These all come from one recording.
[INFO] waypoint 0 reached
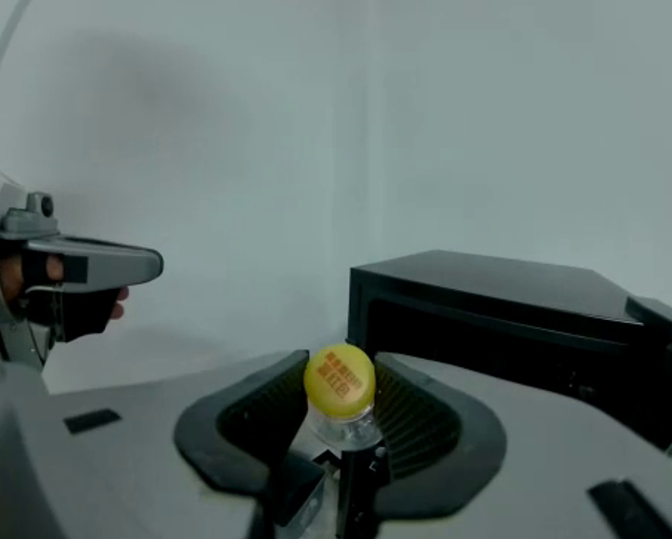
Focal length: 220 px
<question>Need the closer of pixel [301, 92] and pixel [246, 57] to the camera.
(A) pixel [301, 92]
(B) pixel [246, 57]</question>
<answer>(B)</answer>
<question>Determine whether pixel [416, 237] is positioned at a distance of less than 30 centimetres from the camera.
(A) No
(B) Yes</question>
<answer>(A)</answer>
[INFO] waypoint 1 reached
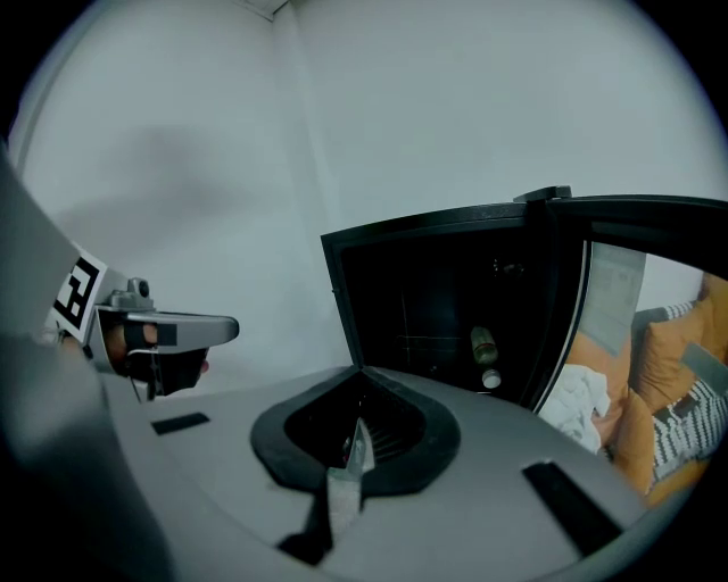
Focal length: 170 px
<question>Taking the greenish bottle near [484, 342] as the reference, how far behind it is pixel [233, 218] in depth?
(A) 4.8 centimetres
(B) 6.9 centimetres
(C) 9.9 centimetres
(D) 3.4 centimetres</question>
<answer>(B)</answer>
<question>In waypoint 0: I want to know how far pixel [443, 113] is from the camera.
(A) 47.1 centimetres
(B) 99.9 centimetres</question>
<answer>(A)</answer>
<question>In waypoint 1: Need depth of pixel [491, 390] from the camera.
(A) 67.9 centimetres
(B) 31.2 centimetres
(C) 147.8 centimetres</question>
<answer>(B)</answer>
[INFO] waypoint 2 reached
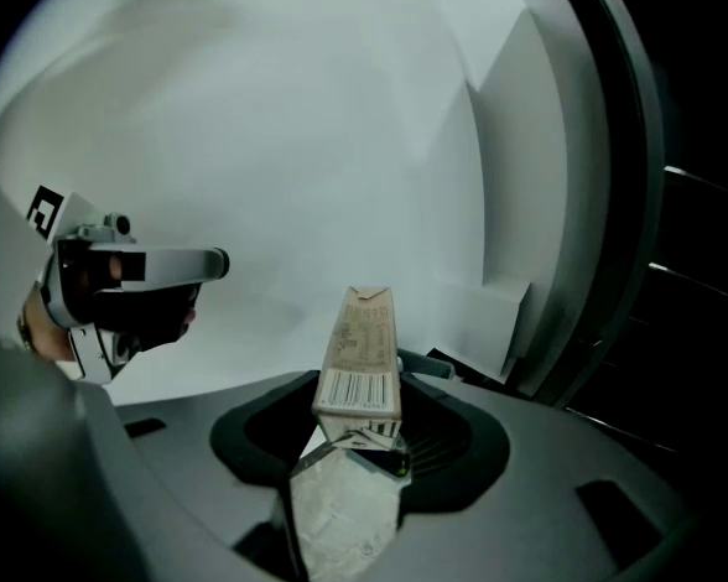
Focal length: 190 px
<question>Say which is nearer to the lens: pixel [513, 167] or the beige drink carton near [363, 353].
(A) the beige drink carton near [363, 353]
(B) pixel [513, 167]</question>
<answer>(A)</answer>
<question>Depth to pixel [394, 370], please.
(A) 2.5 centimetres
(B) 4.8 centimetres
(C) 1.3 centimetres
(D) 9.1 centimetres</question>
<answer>(D)</answer>
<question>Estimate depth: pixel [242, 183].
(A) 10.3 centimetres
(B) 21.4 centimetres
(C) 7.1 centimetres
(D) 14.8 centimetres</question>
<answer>(B)</answer>
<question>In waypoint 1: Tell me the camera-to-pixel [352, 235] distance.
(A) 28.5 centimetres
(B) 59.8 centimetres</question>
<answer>(A)</answer>
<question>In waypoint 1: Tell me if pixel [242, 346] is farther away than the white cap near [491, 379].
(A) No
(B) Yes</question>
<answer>(B)</answer>
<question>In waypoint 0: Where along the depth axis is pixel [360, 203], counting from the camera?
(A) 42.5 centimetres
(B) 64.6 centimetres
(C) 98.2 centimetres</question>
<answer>(B)</answer>
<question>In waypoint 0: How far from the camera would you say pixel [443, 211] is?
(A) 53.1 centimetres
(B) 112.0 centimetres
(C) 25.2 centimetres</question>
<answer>(A)</answer>
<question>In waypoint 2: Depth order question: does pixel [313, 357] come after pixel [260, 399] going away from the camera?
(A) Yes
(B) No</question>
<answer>(A)</answer>
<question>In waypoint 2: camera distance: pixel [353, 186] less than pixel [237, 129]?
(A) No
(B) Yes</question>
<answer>(A)</answer>
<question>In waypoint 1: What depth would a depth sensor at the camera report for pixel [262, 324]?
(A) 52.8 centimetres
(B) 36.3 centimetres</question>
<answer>(A)</answer>
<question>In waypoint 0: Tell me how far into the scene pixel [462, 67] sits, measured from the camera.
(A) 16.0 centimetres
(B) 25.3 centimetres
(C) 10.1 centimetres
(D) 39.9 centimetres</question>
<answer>(D)</answer>
